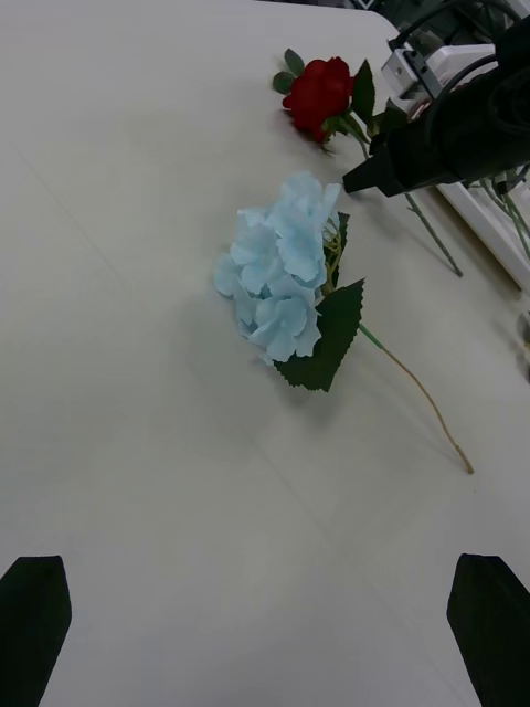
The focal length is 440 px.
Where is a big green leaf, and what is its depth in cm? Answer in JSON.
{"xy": [363, 102], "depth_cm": 51.3}
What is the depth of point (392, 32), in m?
0.845
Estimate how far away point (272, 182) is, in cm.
44.6
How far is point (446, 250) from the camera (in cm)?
56.8
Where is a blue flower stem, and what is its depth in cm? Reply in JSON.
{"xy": [446, 431], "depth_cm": 41.6}
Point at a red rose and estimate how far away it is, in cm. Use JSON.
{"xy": [319, 92], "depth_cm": 48.1}
